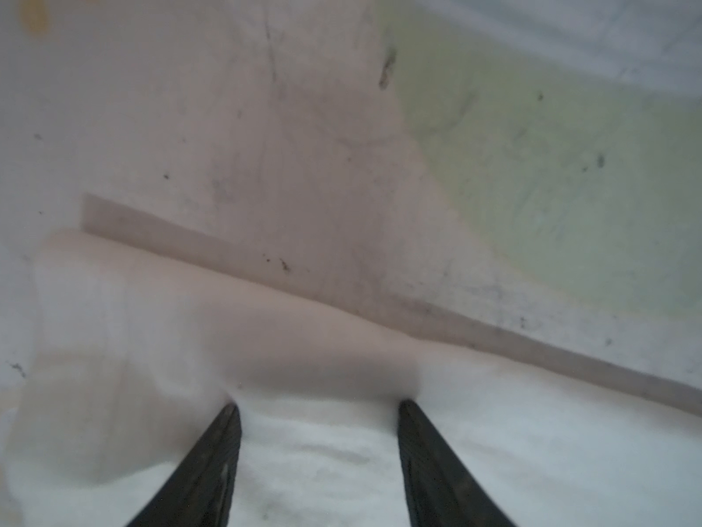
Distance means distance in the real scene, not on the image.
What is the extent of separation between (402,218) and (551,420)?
81 mm

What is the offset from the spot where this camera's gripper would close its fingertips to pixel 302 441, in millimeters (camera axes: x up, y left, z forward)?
(-7, 6, 4)

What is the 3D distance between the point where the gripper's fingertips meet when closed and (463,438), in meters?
0.05

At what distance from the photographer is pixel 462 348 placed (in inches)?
3.76

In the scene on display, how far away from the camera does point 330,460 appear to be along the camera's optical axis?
0.343ft

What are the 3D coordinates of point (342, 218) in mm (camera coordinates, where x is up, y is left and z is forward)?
(11, 3, 79)

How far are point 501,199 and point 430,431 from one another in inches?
2.38

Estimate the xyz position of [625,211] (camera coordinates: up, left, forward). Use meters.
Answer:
(0.013, -0.073, 0.087)

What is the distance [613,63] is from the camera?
0.07 meters

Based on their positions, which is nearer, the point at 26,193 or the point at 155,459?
the point at 26,193

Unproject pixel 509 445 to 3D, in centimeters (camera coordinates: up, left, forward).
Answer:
(-5.8, -5.3, 10.8)

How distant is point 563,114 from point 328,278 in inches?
2.77

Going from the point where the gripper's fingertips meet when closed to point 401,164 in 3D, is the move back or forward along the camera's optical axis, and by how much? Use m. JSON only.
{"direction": "back", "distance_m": 0.018}

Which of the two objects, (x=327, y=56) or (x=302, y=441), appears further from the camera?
(x=302, y=441)

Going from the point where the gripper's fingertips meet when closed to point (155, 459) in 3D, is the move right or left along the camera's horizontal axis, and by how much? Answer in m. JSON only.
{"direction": "left", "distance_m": 0.052}

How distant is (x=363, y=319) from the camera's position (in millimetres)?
89

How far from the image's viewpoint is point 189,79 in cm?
6.5

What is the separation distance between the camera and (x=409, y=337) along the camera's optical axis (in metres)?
0.09

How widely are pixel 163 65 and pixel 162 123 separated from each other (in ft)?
0.04

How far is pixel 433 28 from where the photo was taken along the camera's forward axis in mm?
69

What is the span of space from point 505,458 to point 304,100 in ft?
0.41

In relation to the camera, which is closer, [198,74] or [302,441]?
[198,74]

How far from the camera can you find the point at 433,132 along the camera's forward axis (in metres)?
0.07

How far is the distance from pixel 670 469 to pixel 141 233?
186 millimetres

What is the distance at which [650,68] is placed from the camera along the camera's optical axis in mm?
77
